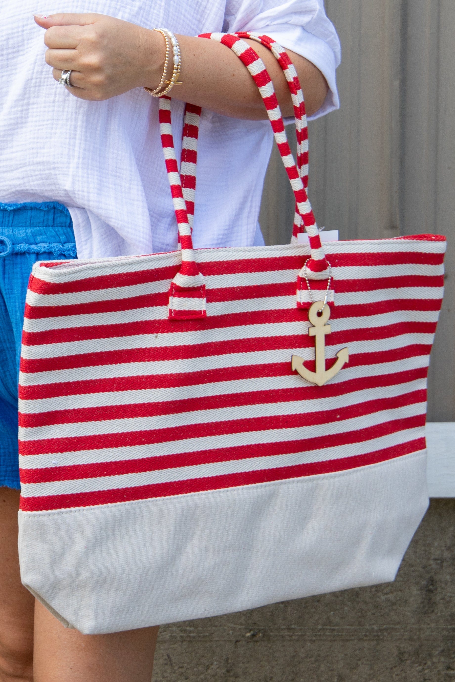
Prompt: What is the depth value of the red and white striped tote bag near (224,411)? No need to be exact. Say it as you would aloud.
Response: one hundred seven centimetres

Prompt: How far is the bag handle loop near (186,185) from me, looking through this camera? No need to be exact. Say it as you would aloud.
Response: one hundred eight centimetres

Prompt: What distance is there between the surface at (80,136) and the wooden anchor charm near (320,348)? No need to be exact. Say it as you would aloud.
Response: thirty-six centimetres

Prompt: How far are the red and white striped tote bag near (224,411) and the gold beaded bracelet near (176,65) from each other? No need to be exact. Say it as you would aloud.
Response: thirty-nine centimetres

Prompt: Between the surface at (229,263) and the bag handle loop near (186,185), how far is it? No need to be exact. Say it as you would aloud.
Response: eleven centimetres

